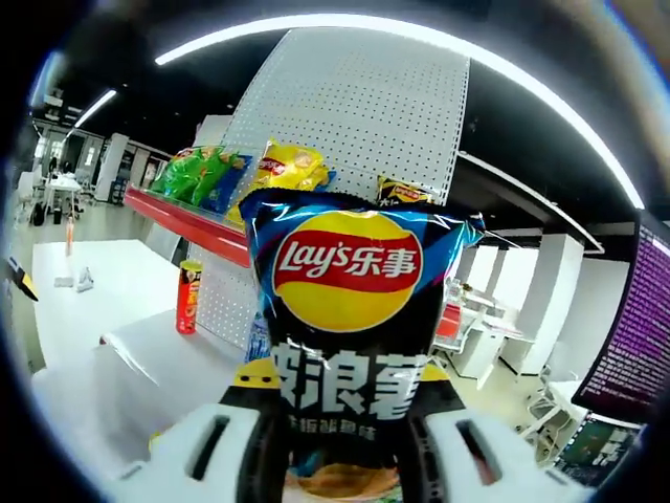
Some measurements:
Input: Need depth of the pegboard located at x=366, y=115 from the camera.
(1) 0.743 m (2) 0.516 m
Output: 2
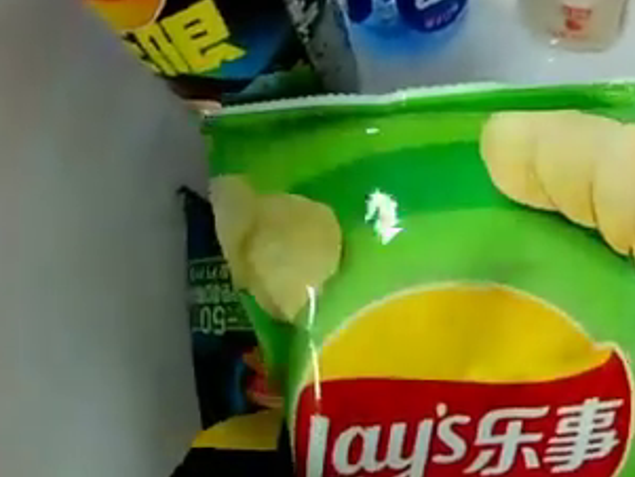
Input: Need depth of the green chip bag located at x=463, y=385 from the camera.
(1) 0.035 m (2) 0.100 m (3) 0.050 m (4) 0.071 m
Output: 4
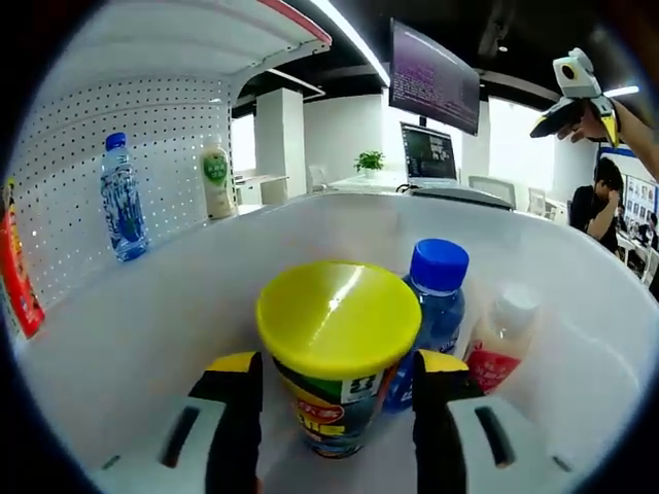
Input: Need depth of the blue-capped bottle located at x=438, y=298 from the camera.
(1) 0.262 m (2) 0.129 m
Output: 2
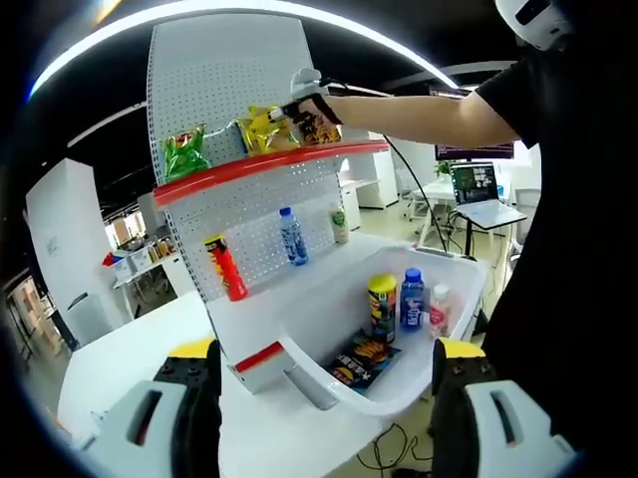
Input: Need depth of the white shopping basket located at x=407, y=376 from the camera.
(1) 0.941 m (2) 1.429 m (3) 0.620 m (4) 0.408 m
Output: 4
